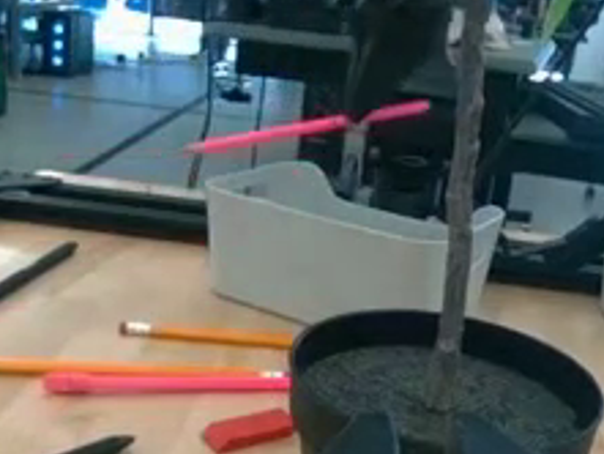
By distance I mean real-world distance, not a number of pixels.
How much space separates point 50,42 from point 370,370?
17.575 feet

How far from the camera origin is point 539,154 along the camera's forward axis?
116.3 cm

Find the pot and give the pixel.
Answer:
(449, 411)

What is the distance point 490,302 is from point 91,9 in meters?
4.92

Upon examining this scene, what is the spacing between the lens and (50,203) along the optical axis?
2.675 ft

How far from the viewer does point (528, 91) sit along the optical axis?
1.18 m

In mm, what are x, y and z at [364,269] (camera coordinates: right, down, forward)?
(42, 29, 590)

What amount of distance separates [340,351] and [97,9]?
17.061ft

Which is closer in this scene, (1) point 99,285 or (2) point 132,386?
(2) point 132,386

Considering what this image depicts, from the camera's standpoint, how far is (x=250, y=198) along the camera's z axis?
626mm

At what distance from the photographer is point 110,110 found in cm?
519.9

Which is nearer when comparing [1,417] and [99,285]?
[1,417]

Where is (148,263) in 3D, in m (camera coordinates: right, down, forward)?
(-0.124, 0.031, 0.727)

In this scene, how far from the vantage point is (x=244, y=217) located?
632 millimetres

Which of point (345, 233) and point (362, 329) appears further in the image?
point (345, 233)

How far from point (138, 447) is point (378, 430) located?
37.9 cm

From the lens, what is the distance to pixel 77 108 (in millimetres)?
5279

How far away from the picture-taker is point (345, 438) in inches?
3.77
